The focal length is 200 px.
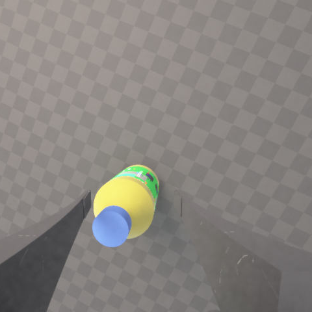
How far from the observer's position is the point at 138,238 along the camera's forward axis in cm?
30.8

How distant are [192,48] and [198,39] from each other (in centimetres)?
1.3

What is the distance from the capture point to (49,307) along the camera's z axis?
33.2 centimetres

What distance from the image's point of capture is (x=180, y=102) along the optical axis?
0.284 metres

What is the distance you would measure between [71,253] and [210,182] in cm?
25.0

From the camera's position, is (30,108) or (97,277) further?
(97,277)

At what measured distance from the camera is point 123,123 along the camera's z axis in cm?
29.2

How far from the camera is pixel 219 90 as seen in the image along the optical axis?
27.9 cm

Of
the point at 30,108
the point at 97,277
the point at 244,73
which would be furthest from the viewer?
the point at 97,277

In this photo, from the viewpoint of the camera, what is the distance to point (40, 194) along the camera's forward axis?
0.313 metres

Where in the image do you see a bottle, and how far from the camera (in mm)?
(125, 205), 174 mm

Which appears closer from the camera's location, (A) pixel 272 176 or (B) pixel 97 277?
(A) pixel 272 176

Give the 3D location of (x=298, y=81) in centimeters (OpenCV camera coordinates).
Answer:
(18.0, -9.5, 27.2)

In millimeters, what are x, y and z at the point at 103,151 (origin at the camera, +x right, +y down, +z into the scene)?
(-81, -8, 298)

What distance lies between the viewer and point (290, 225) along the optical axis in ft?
0.955

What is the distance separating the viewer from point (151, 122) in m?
0.289

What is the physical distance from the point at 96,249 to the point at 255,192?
0.255 m

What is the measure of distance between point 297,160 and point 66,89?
1.112 ft
